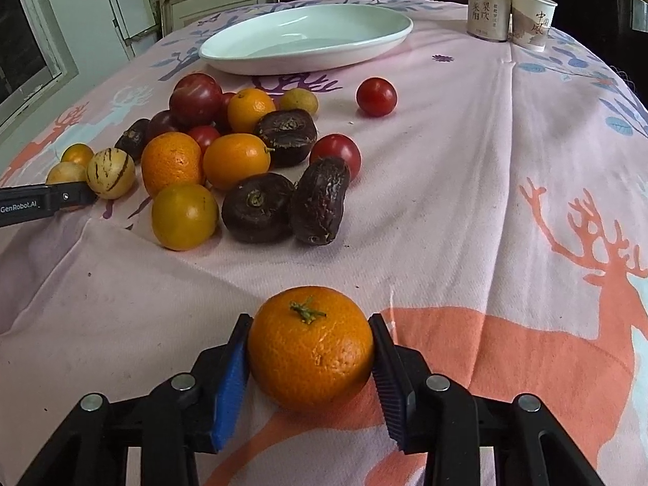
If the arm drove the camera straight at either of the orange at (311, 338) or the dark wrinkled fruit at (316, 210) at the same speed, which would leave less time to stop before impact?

the orange

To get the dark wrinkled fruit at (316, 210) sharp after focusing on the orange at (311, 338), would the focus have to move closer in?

no

